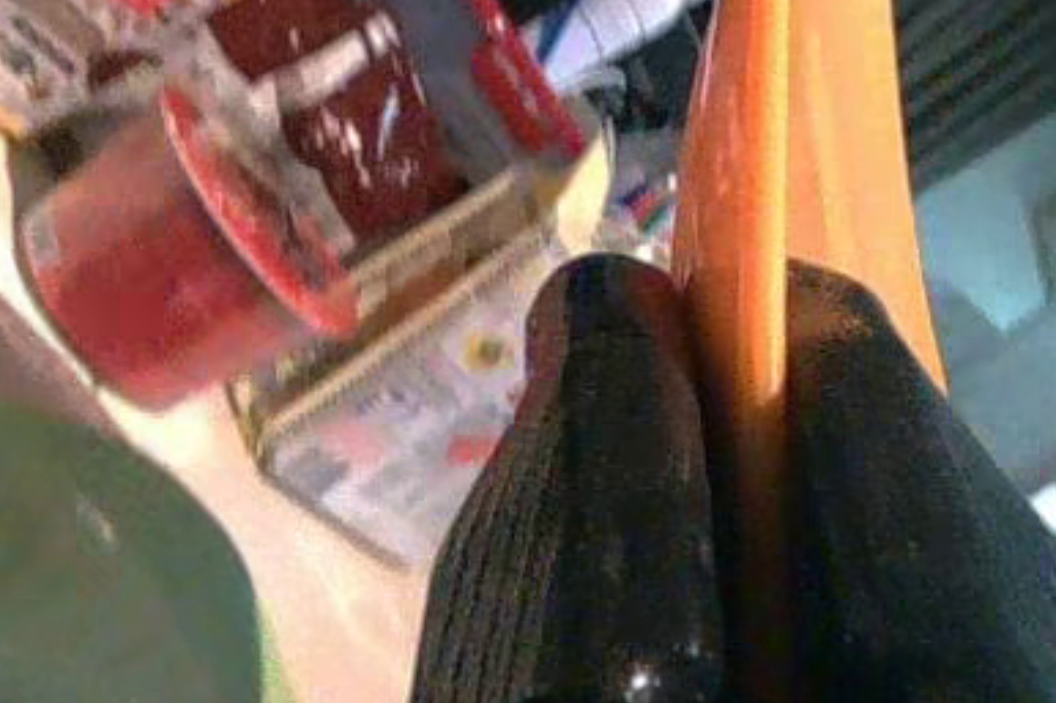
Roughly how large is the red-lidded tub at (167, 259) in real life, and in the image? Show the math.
Real size ≈ 10.2 cm
Opposite edges: (87, 165), (256, 362)
Size in pixels = sqrt((256 - 87)^2 + (362 - 165)^2) = 260 px
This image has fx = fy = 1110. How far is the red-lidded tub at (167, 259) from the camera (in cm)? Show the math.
Depth = focal length * real size / size in pixels = 1110 * 10.2 / 260 = 43.5 cm
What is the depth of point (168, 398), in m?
0.452
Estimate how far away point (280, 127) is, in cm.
52.0
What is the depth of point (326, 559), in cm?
52.1
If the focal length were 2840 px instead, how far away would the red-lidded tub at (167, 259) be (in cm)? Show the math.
Depth = focal length * real size / size in pixels = 2840 * 10.2 / 260 = 111.4 cm
